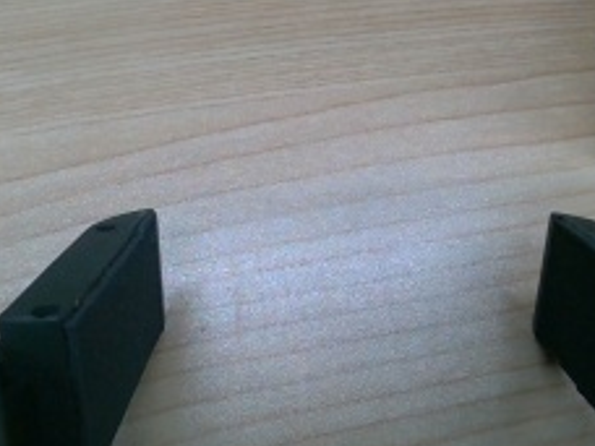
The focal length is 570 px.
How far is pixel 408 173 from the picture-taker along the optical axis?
12.2 centimetres

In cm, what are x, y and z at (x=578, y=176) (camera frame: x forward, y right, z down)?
(12.2, 6.0, -1.0)

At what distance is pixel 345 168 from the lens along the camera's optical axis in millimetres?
122

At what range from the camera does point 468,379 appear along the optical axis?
0.10 meters

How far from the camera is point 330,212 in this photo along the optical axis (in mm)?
117

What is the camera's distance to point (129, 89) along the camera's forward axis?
13.3 cm

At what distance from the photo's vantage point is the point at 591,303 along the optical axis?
7.9cm

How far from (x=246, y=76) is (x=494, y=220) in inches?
2.57

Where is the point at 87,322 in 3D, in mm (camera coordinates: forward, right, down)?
(64, -24, 11)

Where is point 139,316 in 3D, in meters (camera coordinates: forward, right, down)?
(0.081, -0.022, 0.013)

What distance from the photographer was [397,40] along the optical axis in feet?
0.46

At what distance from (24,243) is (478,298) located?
0.09m

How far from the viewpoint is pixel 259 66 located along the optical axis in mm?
136

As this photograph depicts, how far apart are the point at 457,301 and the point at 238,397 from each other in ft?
0.15

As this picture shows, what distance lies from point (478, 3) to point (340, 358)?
0.333ft

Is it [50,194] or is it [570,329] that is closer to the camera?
[570,329]

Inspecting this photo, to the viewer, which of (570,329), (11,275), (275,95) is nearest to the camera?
(570,329)

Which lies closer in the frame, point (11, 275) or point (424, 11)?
point (11, 275)

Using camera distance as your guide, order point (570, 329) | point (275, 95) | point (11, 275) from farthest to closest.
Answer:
point (275, 95) > point (11, 275) > point (570, 329)

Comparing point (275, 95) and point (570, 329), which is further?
point (275, 95)

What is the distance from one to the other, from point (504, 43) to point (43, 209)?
115mm

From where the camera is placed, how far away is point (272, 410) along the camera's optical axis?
0.323 ft
